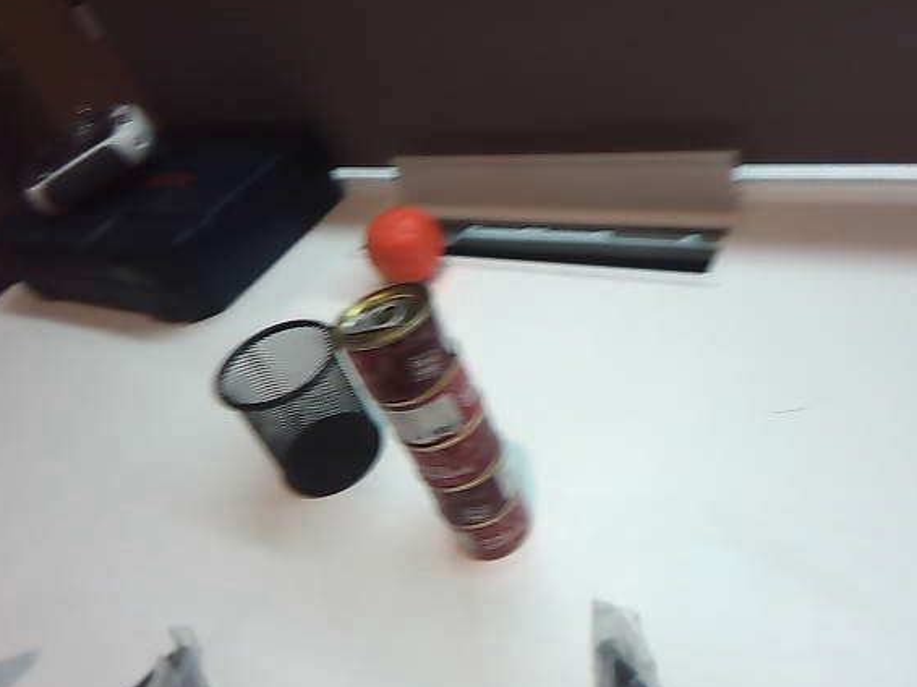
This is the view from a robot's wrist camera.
Would a 8 centimeters gap between the fingers be wide enough for the squat red tin located at (389, 334)? Answer yes or no.
yes
To end up at the orange ball, does the squat red tin located at (389, 334) have to move farther from the camera or closer to it?
farther
